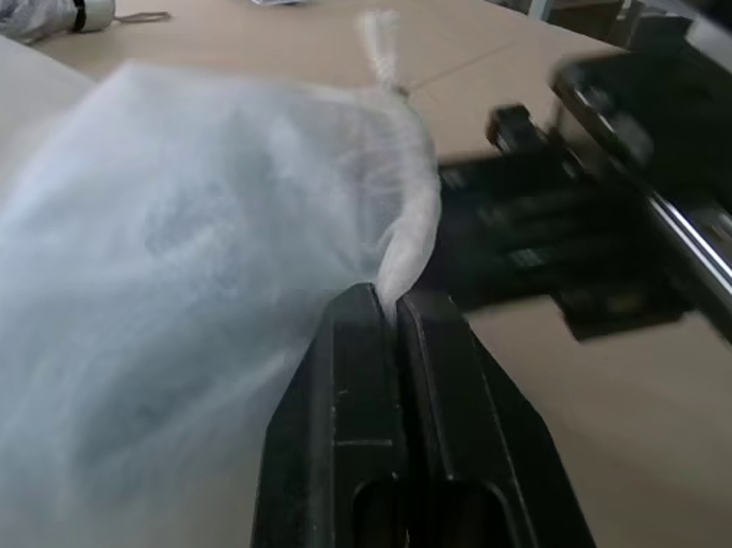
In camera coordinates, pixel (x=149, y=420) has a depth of 0.077 m.
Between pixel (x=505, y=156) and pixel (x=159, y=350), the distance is 0.088 m.
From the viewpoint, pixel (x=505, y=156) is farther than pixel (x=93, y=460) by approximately 0.058 m.
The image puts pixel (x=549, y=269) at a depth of 0.119 m.
